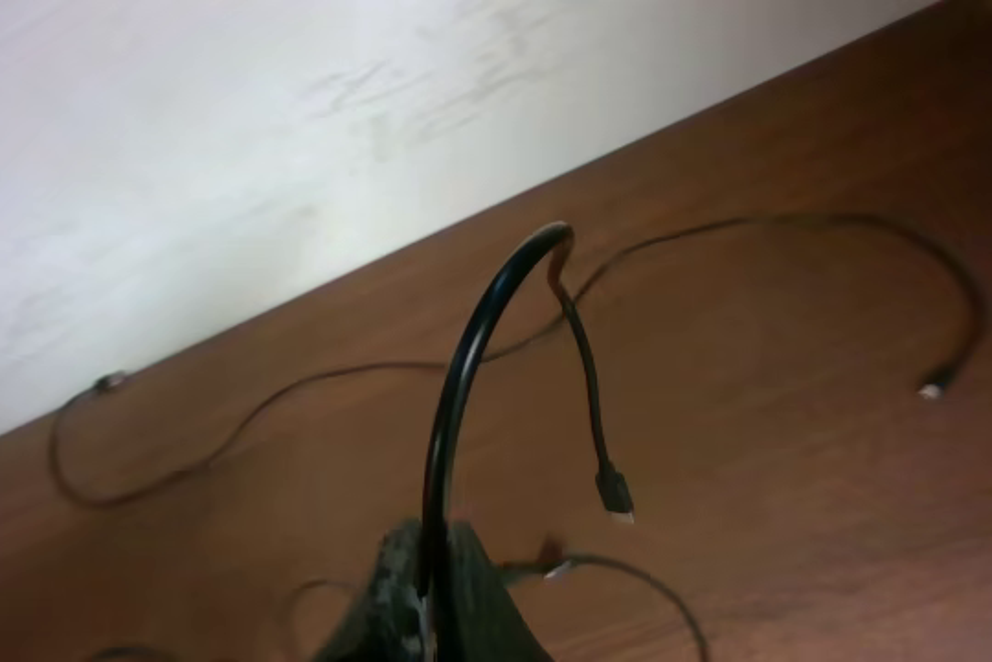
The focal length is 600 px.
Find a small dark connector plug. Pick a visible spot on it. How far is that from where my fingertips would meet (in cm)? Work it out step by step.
Where the fingertips would meet: at (438, 548), depth ~ 9.5 cm
Small dark connector plug: at (610, 479), depth ~ 45.6 cm
Ahead = object depth - fingertip depth = 45.6 - 9.5 = 36.1 cm
Right of the fingertips ~ 13.1 cm
Down from the fingertips ~ 8.0 cm
Straight-line distance = sqrt(ahead**2 + right**2 + down**2) = sqrt(36.1**2 + 13.1**2 + 8.0**2) = 39.2 cm
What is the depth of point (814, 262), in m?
0.484
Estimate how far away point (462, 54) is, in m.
0.468
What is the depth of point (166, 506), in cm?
57.3
